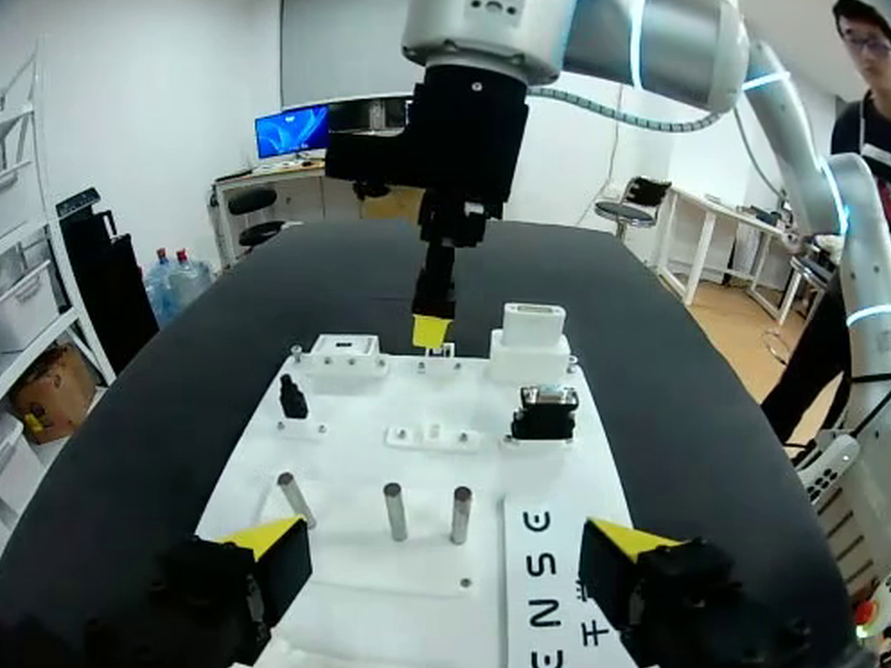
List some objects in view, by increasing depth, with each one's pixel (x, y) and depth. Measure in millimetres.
metal peg: [462, 496], 156 mm
metal peg: [392, 492], 159 mm
metal peg: [286, 482], 162 mm
white connector block: [530, 347], 276 mm
plastic water bottle: [157, 282], 1489 mm
plastic water bottle: [187, 279], 1538 mm
white desk: [715, 210], 1641 mm
black office chair: [642, 200], 1690 mm
black office chair: [250, 209], 1920 mm
computer monitor: [306, 128], 2319 mm

